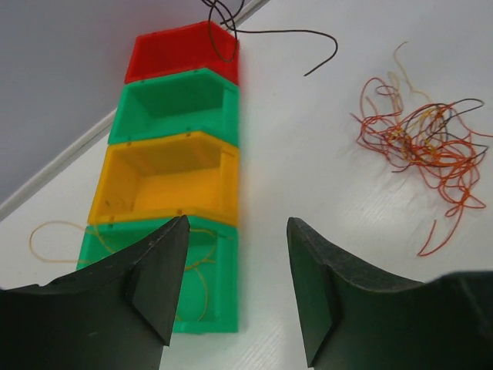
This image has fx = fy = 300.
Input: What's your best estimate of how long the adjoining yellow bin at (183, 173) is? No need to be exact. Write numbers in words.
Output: eighteen centimetres
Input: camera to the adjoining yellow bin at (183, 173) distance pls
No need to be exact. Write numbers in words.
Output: forty-six centimetres
